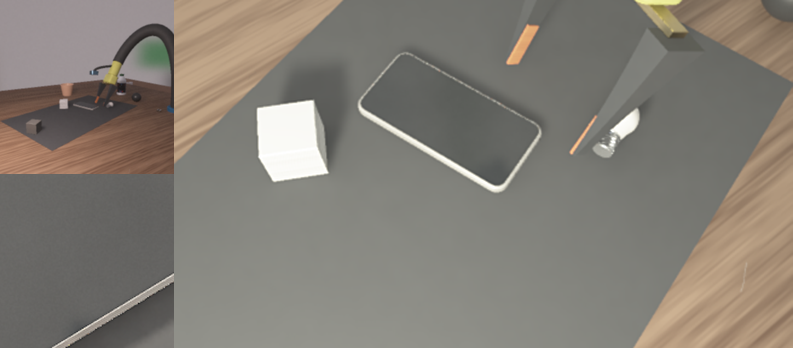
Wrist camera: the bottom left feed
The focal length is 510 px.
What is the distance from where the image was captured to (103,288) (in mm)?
164

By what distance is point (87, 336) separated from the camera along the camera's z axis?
16.9 centimetres

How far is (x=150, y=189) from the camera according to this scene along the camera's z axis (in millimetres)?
169

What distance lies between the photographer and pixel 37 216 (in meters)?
0.168

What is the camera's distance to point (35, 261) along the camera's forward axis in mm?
166

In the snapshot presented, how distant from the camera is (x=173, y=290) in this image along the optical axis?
0.171 meters
